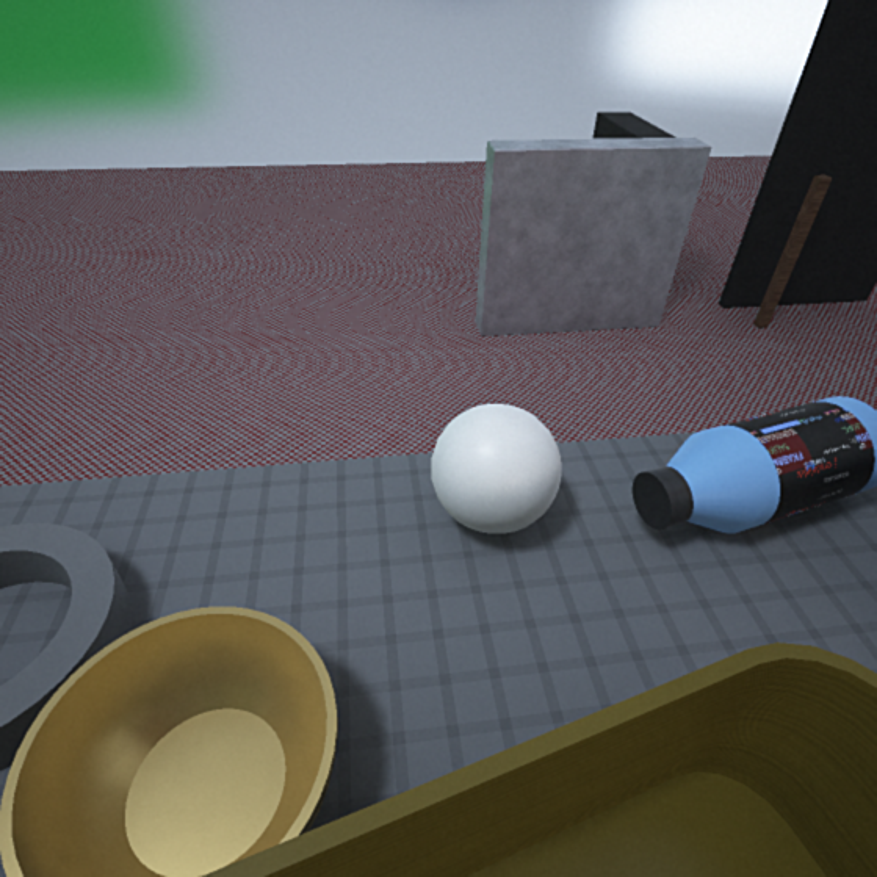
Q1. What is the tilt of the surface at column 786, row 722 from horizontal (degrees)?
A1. 90°

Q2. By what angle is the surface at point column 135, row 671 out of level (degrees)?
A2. 70°

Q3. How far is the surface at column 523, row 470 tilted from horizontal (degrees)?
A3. 51°

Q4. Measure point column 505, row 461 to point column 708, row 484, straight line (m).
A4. 0.10 meters

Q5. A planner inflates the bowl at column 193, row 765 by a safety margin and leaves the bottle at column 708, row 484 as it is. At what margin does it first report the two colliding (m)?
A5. 0.17 meters

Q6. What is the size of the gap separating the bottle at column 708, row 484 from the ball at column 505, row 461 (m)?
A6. 0.04 meters

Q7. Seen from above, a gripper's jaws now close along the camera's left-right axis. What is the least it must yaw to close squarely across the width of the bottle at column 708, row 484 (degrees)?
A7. 69°

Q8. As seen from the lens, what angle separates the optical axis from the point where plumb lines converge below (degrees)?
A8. 50°

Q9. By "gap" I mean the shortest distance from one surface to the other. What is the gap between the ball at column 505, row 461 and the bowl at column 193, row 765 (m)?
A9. 0.10 meters

